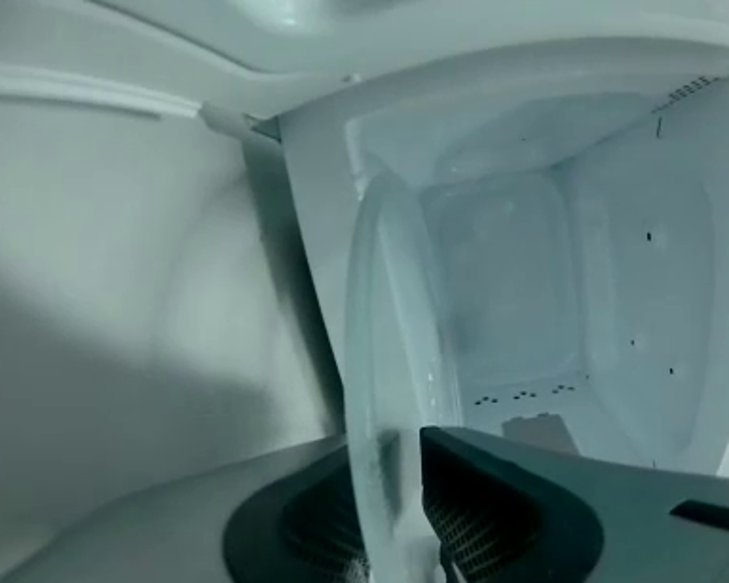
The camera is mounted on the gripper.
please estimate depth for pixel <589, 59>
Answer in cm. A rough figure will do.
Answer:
8
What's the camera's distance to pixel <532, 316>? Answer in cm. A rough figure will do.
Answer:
30
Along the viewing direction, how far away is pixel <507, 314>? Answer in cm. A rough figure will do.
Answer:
31
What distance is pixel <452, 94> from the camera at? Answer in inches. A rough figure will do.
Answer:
5
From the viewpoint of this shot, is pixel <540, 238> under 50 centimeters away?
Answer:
yes
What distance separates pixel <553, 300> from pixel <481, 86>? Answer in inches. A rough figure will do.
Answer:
11
